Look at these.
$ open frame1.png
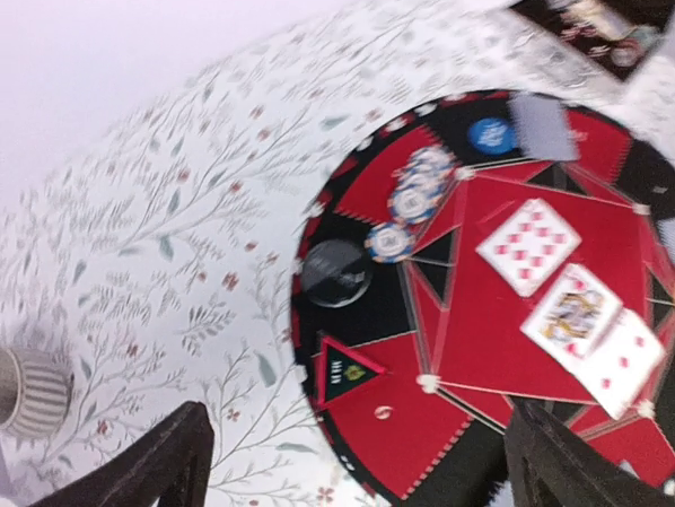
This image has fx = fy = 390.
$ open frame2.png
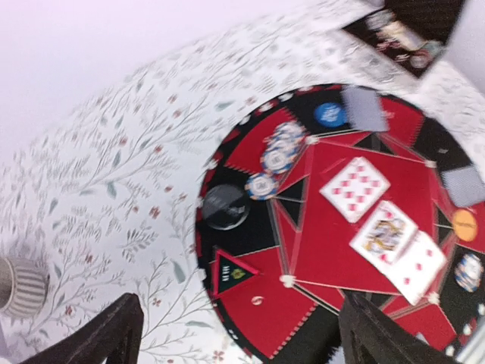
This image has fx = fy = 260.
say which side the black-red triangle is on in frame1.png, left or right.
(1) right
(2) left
1

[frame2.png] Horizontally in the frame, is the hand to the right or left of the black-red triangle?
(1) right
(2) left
2

